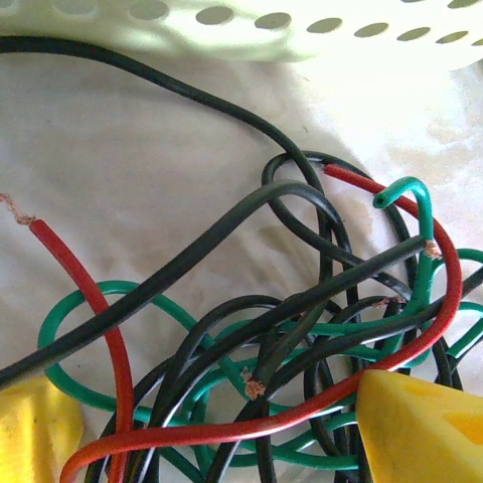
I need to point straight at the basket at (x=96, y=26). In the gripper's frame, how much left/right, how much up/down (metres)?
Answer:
Left 0.025 metres, up 0.077 metres.
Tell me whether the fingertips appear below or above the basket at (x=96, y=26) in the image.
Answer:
Below.
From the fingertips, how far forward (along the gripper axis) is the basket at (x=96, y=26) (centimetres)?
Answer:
2.7 centimetres.
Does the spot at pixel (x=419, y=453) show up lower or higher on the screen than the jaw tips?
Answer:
Lower.
